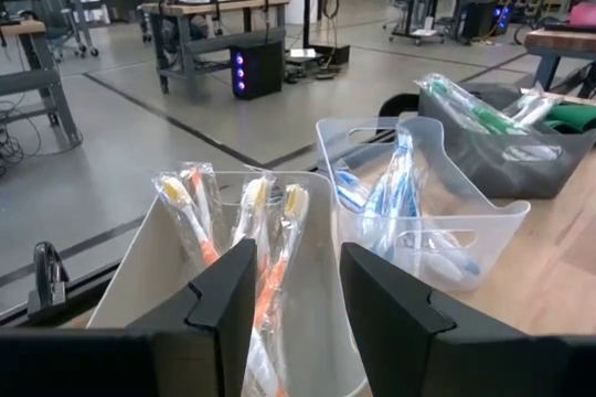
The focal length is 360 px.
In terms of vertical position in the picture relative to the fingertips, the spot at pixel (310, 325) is further down.
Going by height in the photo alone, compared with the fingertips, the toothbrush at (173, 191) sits higher.
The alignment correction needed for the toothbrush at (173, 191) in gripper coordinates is 3.2 inches to the left and 1.2 inches down.
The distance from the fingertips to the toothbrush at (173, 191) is 7.2 inches.
